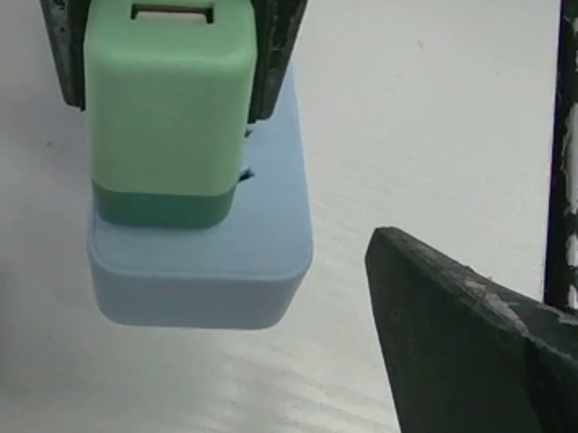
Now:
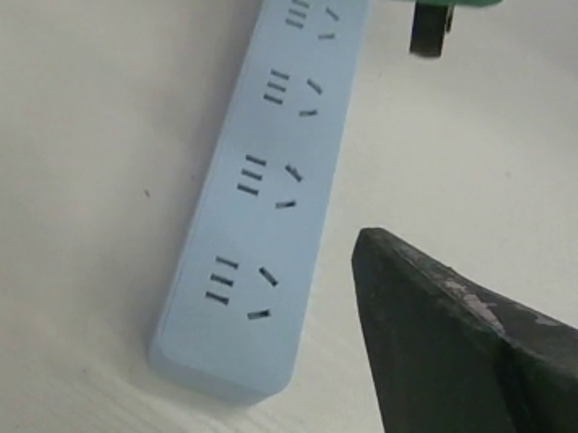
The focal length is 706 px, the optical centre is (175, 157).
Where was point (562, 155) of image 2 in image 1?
[477, 10]
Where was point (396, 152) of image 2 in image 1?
hidden
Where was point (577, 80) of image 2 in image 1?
out of view
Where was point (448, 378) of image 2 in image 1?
on the gripper
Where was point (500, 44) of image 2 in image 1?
out of view
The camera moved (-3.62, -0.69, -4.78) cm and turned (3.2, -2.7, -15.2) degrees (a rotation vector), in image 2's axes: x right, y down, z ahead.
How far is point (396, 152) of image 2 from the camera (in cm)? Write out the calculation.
Match in image 1: hidden, so can't triangulate
Estimated depth ~ 30.2 cm
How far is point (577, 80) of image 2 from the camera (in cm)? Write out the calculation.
Match in image 1: out of view, so can't triangulate
Estimated depth ~ 34.9 cm
